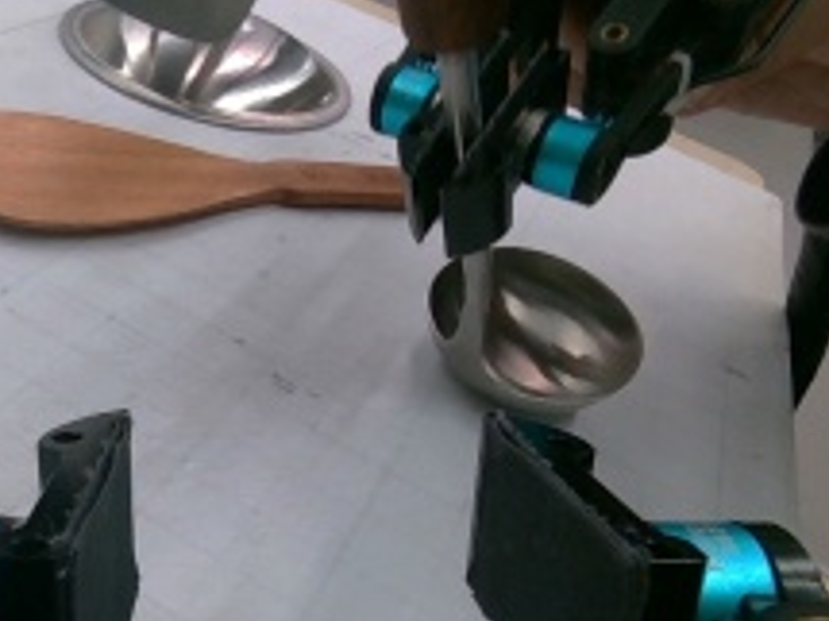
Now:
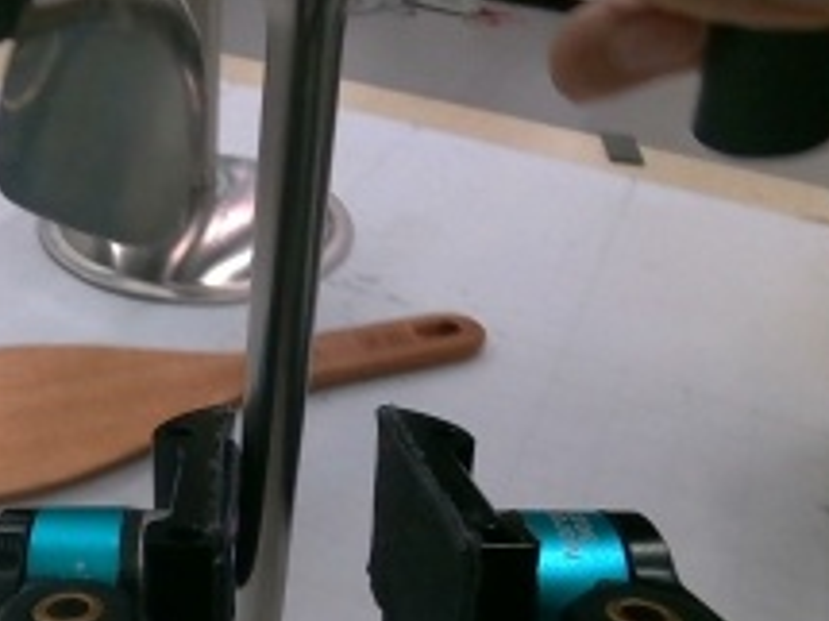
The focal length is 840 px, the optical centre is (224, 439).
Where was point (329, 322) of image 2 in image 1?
[332, 158]
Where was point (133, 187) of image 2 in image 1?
out of view
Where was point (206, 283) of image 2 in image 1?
[219, 107]
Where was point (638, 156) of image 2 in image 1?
hidden
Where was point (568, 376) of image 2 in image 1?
[532, 240]
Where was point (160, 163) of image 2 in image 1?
out of view
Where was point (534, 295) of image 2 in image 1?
hidden
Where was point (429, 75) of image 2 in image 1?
hidden
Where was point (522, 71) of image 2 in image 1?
hidden
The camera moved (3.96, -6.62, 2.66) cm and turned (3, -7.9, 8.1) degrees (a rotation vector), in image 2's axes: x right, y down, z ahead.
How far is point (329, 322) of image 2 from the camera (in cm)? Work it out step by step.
In image 1: (332, 158)
Lens distortion: small
Corrected for the turn = (332, 158) rotated by (-3, 7.9, -8.1) degrees = (411, 179)
Parallax in y = 179 - 322 = -143 px
Pixels from centre = 179 - 439 = -260 px
Depth = (focal length * move down - pixels from centre * move ahead) / parallax = (840 * (-6.62) - (-260) * 2.66) / (-143) = (-5560.8 - (-691.6)) / (-143) = -4869.2 / (-143) = 34.1 cm
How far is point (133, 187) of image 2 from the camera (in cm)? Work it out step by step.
In image 1: out of view, so can't triangulate
Depth by eye ~ 28.5 cm
